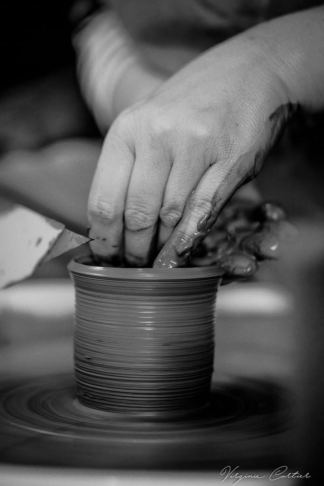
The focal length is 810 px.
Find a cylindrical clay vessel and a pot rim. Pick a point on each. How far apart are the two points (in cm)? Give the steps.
Cylindrical clay vessel: pixel (144, 339), depth ≈ 47.9 cm
Pot rim: pixel (142, 272), depth ≈ 47.4 cm
Difference across the image ≈ 3.9 cm
Depth difference = 47.9 − 47.4 = 0.5 cm
Distance = √(difference across the image² + depth difference²) = √(3.9² + 0.5²) = 3.9 cm
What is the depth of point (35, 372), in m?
0.564
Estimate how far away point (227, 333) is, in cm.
67.7
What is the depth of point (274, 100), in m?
0.542
